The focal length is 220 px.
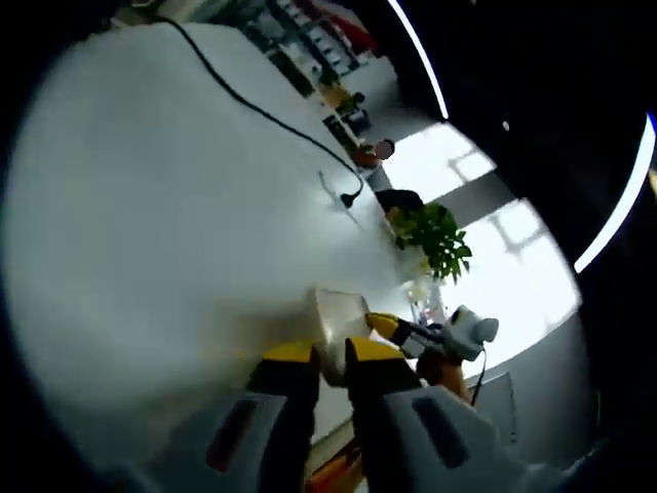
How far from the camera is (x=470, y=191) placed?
257.1cm

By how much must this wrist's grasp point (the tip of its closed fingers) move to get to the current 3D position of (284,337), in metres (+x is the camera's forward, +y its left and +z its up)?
(0.018, 0.034, -0.017)

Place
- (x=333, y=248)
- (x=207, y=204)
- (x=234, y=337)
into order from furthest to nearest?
(x=333, y=248) → (x=207, y=204) → (x=234, y=337)

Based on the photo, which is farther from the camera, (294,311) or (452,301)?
(452,301)

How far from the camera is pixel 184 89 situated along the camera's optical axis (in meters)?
0.133

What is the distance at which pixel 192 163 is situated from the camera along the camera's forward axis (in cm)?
12.6

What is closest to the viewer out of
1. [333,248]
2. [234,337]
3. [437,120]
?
[234,337]

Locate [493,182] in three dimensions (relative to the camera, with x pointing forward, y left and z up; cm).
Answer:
(241.9, -232.3, 90.3)

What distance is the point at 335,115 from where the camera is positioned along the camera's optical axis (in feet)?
7.993

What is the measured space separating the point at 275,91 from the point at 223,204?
45.0cm

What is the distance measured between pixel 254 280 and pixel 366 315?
178 mm

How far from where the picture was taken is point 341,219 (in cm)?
41.5

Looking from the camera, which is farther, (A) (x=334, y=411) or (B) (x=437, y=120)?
(B) (x=437, y=120)

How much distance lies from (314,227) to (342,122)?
2.735 metres

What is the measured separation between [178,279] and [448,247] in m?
1.010

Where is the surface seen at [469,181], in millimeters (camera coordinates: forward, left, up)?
(2649, -2014, 936)

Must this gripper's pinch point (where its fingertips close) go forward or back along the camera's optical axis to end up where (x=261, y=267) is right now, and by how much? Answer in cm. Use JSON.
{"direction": "forward", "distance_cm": 3.0}

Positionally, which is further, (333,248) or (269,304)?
(333,248)

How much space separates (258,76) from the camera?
36.0 centimetres

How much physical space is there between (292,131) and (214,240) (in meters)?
0.328

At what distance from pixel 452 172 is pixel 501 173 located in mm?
842

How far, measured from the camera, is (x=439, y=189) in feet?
9.566

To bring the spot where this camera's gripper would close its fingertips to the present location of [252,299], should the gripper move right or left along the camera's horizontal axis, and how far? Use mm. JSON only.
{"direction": "left", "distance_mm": 52}

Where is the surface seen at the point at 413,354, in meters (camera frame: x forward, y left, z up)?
(0.240, -0.102, -0.144)

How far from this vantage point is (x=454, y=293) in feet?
7.366

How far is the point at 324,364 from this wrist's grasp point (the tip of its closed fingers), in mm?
25

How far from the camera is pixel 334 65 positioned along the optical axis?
10.953 ft
